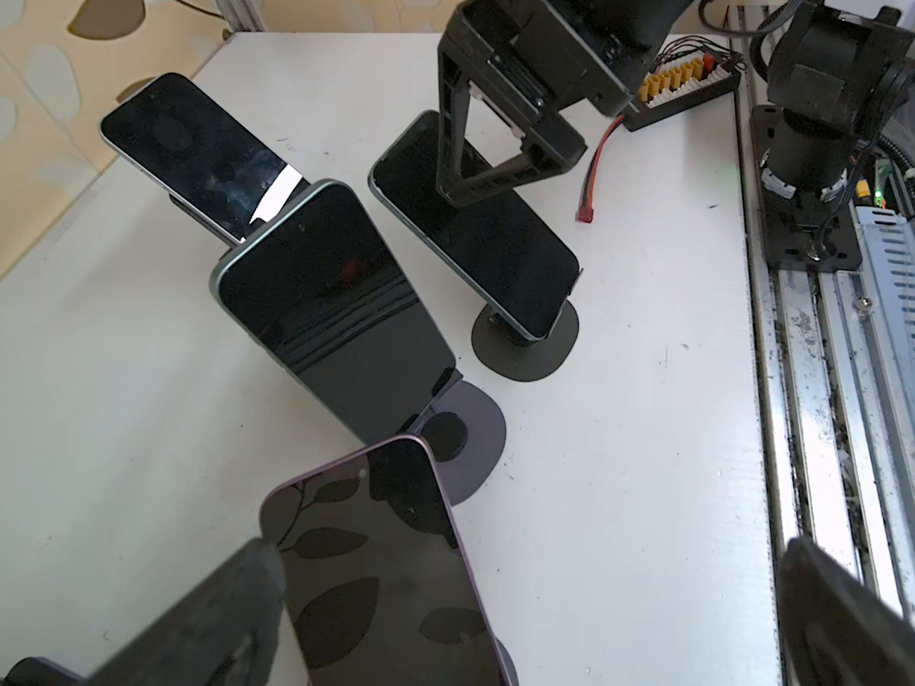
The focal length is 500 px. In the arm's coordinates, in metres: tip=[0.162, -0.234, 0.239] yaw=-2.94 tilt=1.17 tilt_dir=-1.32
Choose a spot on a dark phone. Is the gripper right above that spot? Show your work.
Dark phone: at (167, 128)
Spot straight below the gripper: (580, 667)
Offset right in the image: about -0.265 m
Offset up in the image: about 0.280 m
Image right, in the arm's axes = (cos(yaw), sin(yaw)) = (cos(-2.94), sin(-2.94)) = (-0.980, -0.200)
Image up, in the arm's axes = (-sin(yaw), cos(yaw)) = (0.200, -0.980)
Move = offset right * image right + offset up * image up = -0.265 * (-0.980, -0.200) + 0.280 * (0.200, -0.980) = (0.316, -0.221) m
Target = tip + move = (0.162, -0.234) + (0.316, -0.221) = (0.478, -0.455) m
Length of the move = sqrt(0.316^2 + (-0.221)^2) = 0.386 m
Lined up (within 0.02 m)? 0.386 >= 0.02, so no
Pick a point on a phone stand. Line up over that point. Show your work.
Phone stand: at (520, 359)
Spot straight below the gripper: (580, 667)
Offset right in the image: about -0.033 m
Offset up in the image: about 0.178 m
Image right, in the arm's axes = (cos(yaw), sin(yaw)) = (cos(-2.94), sin(-2.94)) = (-0.980, -0.200)
Image up, in the arm's axes = (-sin(yaw), cos(yaw)) = (0.200, -0.980)
Move = offset right * image right + offset up * image up = -0.033 * (-0.980, -0.200) + 0.178 * (0.200, -0.980) = (0.068, -0.168) m
Target = tip + move = (0.162, -0.234) + (0.068, -0.168) = (0.230, -0.402) m
Length of the move = sqrt(0.068^2 + (-0.168)^2) = 0.181 m
Already lined up (within 0.02 m)? 0.181 >= 0.02, so no
